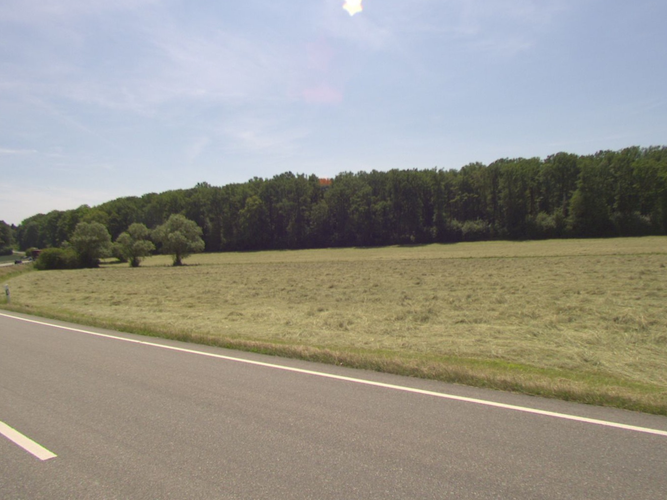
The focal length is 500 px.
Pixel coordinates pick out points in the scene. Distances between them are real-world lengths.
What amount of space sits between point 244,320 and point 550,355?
43.2 ft

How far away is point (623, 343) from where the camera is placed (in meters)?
11.8

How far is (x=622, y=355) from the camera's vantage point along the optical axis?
35.3 feet

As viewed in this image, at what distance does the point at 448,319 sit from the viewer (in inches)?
712

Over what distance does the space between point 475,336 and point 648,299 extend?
13043mm

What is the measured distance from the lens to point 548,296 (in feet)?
78.5

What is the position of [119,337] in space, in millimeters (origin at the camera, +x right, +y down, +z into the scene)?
(-5152, 2054, 11788)

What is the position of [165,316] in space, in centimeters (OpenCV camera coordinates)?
(-838, 324, 2446)

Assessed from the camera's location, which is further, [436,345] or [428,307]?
[428,307]

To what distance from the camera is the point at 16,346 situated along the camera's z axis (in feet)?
34.1

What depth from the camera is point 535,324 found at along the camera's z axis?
48.5ft

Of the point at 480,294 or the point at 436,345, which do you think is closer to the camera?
the point at 436,345

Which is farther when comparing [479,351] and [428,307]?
[428,307]

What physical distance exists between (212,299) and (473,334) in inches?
862

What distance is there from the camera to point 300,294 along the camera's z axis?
32.3 meters

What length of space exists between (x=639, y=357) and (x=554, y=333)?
2.39 m

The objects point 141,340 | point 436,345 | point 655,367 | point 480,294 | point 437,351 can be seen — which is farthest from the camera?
point 480,294

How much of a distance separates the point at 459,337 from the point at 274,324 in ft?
24.8

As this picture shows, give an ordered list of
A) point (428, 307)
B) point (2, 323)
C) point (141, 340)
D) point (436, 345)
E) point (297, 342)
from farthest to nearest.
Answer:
point (428, 307) → point (2, 323) → point (297, 342) → point (436, 345) → point (141, 340)

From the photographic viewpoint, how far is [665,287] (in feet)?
83.8

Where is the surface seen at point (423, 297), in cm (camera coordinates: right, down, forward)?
(492, 252, 2709)

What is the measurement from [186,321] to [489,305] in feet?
44.5

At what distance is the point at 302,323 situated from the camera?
1846cm
